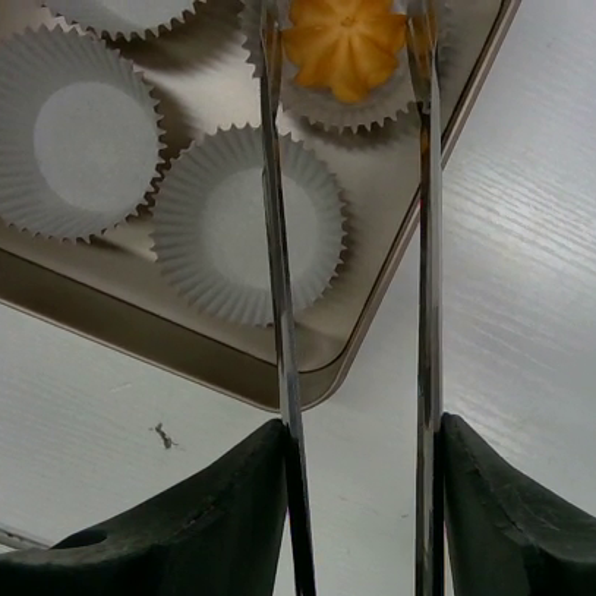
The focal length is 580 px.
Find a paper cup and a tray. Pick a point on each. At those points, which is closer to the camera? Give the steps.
Paper cup: at (57, 117), depth: about 21.3 cm
Tray: at (100, 289), depth: about 23.6 cm
Comparison: 21.3 < 23.6
Answer: paper cup
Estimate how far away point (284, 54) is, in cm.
20.4
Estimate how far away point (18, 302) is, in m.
0.18
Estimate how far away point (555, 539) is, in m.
0.07
